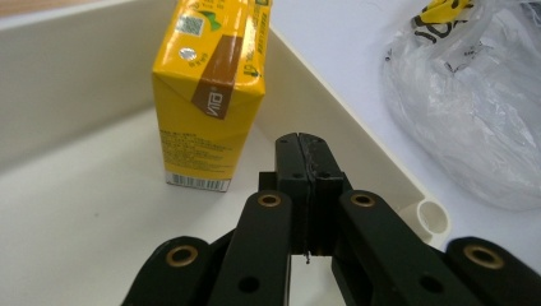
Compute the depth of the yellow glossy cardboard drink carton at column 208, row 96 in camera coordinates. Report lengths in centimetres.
10.8 cm
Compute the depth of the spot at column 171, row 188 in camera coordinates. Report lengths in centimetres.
18.4 cm
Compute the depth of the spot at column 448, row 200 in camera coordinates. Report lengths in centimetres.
24.0 cm
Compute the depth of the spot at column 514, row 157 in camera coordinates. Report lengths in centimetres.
22.5 cm
